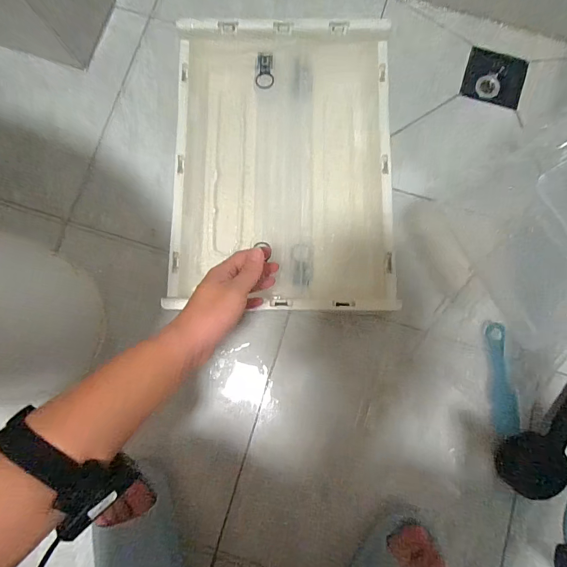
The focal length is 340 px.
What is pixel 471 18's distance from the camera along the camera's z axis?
2.002 feet

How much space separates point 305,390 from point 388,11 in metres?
0.721

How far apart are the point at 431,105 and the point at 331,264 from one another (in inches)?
15.18

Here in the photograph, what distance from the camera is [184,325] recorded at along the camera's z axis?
0.315m

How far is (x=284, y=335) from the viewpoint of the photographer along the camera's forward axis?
1.779 ft

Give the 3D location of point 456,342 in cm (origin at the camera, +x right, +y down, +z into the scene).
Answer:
(27.4, 9.3, 53.1)

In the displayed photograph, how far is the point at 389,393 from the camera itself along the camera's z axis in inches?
21.38

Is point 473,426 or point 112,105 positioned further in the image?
point 112,105

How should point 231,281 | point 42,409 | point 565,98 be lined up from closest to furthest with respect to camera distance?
point 42,409, point 231,281, point 565,98

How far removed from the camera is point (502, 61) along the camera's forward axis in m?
0.625

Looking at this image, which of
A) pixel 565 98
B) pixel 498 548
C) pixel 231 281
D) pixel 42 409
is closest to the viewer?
pixel 42 409

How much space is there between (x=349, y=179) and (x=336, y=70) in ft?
0.645

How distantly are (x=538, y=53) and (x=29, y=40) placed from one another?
33.87 inches

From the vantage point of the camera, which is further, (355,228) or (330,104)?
(330,104)

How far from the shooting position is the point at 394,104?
0.656 metres

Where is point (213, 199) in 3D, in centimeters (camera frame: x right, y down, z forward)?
(-11.6, -14.1, 56.1)

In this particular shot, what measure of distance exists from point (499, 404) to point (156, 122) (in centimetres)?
75.8

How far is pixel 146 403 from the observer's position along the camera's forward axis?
0.291 metres

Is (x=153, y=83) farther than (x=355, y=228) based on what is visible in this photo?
Yes

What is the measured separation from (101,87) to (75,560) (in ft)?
2.528

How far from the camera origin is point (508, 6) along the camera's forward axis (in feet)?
1.914

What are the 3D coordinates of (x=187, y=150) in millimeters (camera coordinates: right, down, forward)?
(-159, -221, 559)

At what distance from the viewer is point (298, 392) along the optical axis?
0.544 meters
